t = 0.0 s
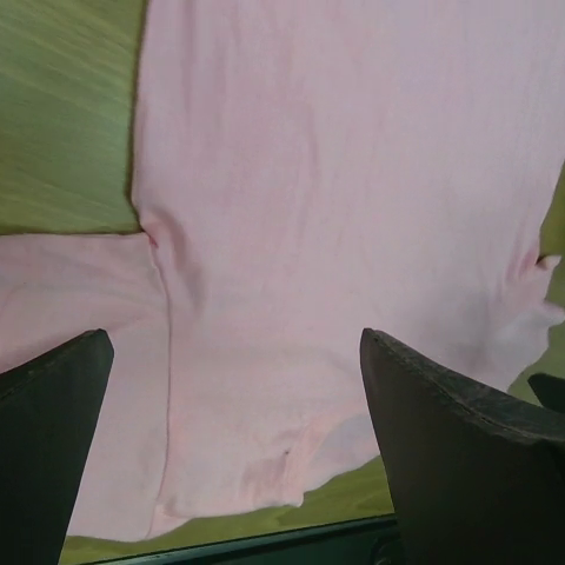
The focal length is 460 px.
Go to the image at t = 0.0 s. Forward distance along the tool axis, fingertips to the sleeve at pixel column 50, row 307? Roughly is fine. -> 51 mm.
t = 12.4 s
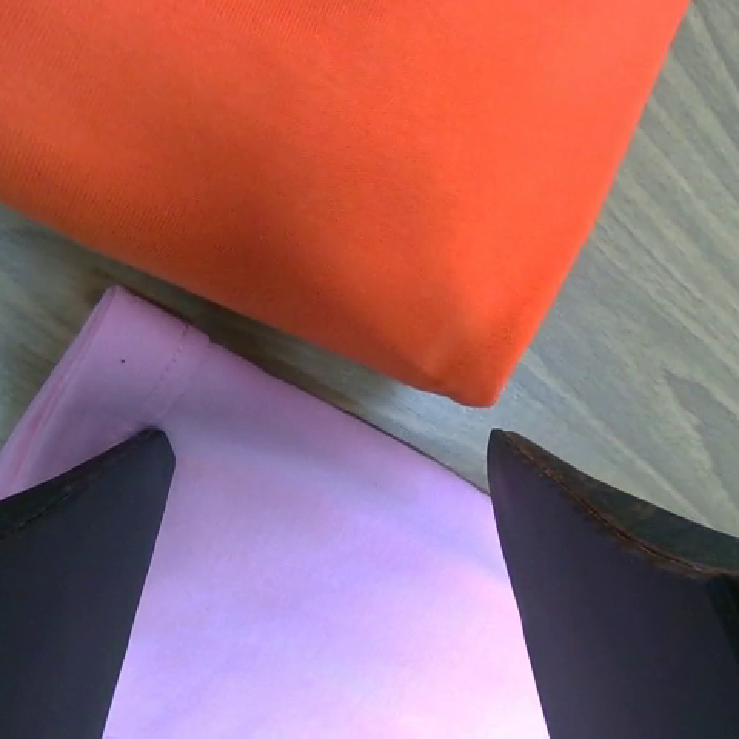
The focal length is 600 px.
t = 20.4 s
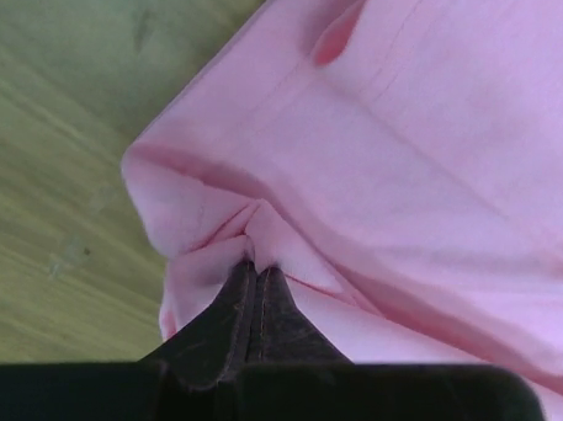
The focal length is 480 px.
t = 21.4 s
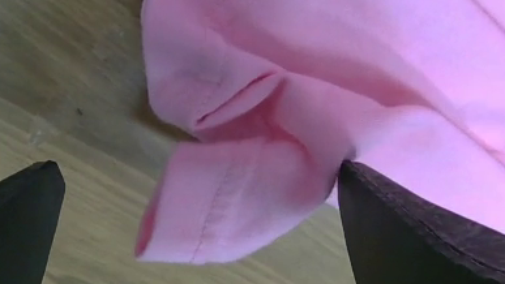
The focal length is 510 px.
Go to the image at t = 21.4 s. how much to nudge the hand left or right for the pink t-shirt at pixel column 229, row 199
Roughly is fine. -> Right: 9 mm.
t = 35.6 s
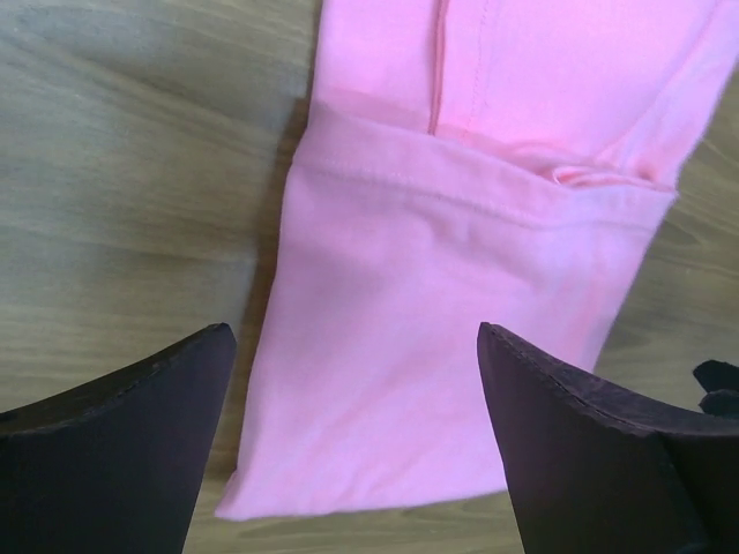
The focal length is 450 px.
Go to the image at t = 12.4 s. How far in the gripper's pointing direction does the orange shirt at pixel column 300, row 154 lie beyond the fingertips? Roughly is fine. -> 20 mm.
